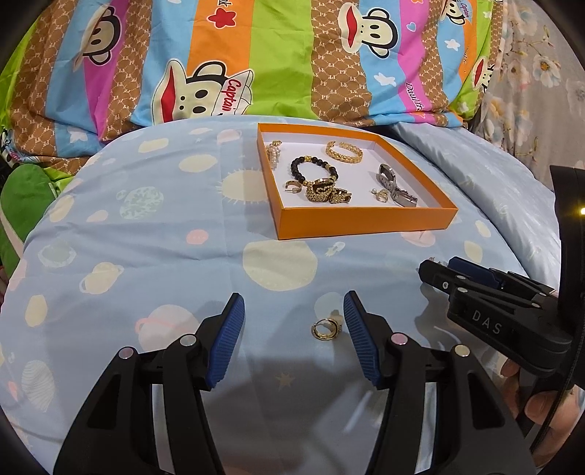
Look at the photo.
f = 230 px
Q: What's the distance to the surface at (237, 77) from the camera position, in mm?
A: 372mm.
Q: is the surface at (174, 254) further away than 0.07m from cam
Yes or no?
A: Yes.
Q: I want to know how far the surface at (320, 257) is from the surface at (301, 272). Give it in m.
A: 0.021m.
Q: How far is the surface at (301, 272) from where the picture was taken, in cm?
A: 16.2cm.
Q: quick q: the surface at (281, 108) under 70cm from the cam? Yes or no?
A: Yes.
